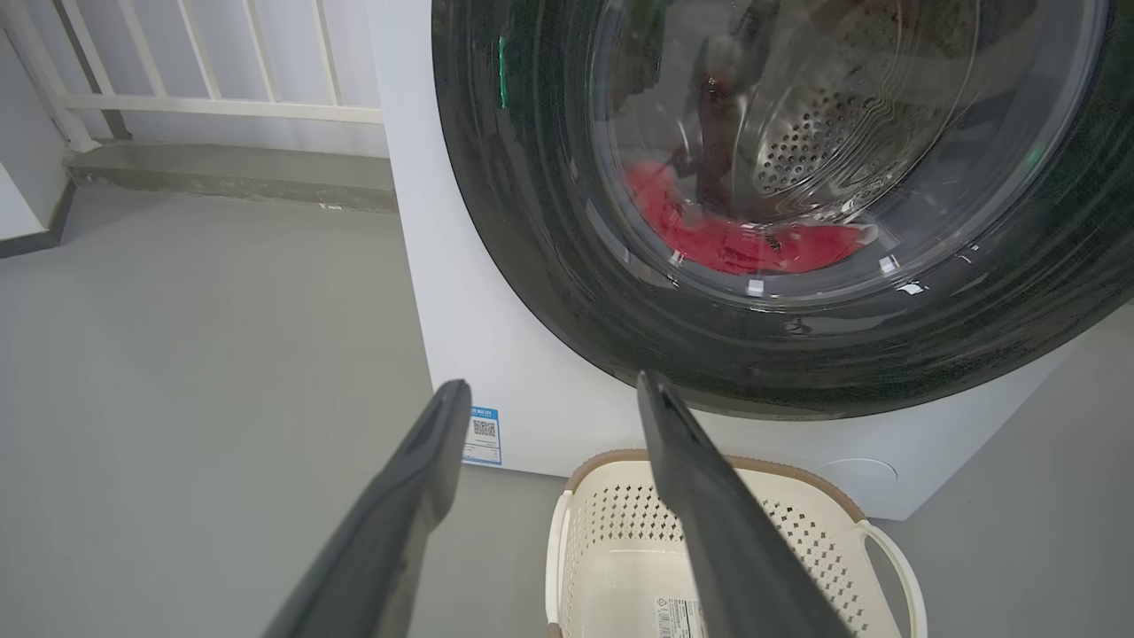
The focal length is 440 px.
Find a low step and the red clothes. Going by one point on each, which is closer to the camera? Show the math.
Low step: pixel (222, 167), depth ≈ 112.4 cm
Red clothes: pixel (726, 244), depth ≈ 36.3 cm
Depths: 36.3 < 112.4
Closer to the camera: red clothes
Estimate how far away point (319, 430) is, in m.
0.572
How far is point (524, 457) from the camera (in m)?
0.510
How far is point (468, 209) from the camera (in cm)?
29.9
